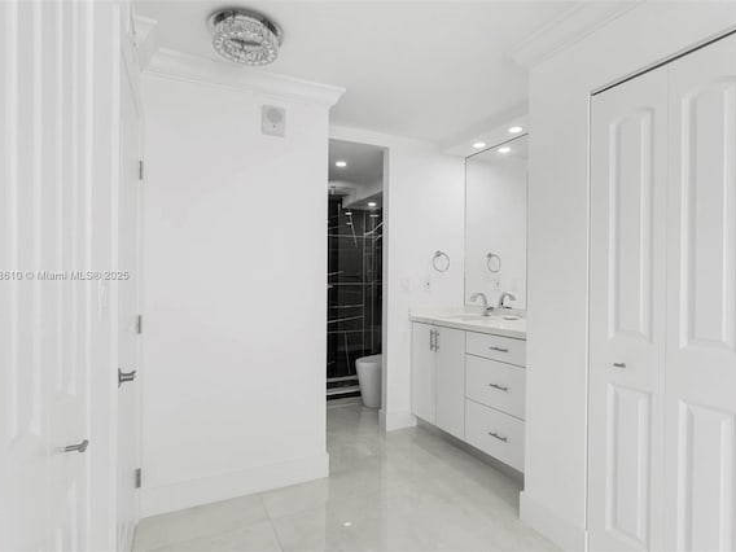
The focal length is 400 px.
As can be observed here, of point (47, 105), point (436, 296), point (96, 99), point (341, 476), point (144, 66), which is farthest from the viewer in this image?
point (436, 296)

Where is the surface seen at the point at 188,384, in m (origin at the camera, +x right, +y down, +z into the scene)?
(-1.00, 0.61, 2.26)

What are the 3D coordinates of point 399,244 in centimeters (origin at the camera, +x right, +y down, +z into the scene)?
(28, -28, 347)

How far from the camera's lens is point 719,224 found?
134cm

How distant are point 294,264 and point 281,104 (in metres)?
1.01

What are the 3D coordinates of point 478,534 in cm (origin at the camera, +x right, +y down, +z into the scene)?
(55, 128, 197)

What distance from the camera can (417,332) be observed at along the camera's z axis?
11.3 feet

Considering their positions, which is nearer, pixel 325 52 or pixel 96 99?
pixel 96 99

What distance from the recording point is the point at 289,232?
2534 mm

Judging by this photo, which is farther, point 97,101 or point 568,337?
point 568,337

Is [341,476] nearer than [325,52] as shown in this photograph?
No

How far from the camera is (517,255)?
126 inches

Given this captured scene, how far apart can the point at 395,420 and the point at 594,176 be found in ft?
8.23

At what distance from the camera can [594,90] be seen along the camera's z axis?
5.76 feet

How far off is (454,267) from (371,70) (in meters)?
1.93

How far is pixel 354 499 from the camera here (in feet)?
7.61

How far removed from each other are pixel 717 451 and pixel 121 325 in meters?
2.16

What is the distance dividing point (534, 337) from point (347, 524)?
137cm

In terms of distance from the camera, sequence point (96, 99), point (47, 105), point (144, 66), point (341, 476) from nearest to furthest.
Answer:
point (47, 105), point (96, 99), point (144, 66), point (341, 476)

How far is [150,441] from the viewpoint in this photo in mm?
2176

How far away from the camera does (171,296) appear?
223 centimetres

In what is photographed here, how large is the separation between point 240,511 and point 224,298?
3.84ft

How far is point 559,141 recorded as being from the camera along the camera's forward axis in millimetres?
1914
